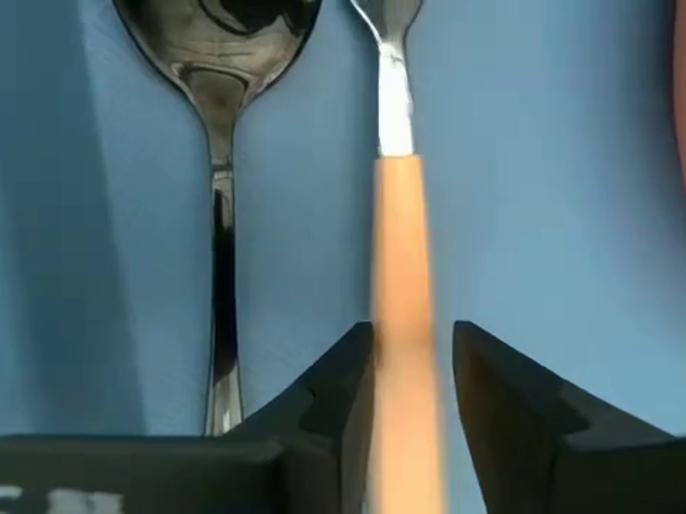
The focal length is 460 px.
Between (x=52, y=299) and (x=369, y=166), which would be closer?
(x=52, y=299)

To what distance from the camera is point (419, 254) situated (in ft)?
0.357

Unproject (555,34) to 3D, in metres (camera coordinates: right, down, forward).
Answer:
(0.059, -0.061, 0.125)

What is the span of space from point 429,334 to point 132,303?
0.067 meters

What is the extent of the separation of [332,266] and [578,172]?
0.277 ft

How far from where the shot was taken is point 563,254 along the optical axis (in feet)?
0.474

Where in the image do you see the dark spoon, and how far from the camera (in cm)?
(217, 216), 10.0 cm

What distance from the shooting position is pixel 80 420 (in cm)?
8.7

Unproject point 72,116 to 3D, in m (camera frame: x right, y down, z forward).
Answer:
(-0.046, -0.024, 0.081)

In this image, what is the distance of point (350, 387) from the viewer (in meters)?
0.071

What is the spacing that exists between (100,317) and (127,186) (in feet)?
0.085

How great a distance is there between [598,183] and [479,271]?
51mm

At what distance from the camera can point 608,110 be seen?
0.455 feet

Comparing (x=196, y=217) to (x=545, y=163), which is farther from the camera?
(x=545, y=163)

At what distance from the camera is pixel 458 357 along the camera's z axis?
93mm

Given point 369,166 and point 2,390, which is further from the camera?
point 369,166

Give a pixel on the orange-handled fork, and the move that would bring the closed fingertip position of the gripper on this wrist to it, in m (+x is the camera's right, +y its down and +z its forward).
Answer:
[403,257], offset (-0.001, -0.020, 0.000)

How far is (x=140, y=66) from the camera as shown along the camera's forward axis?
0.287ft

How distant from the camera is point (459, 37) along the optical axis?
0.114 m
